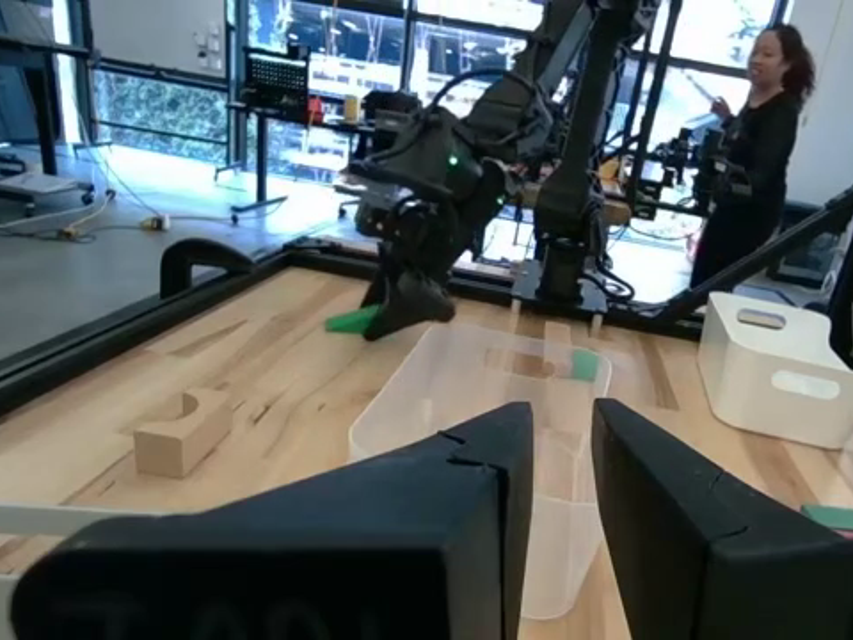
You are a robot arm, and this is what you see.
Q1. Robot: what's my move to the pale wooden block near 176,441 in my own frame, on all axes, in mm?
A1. left by 212, down by 128, forward by 203

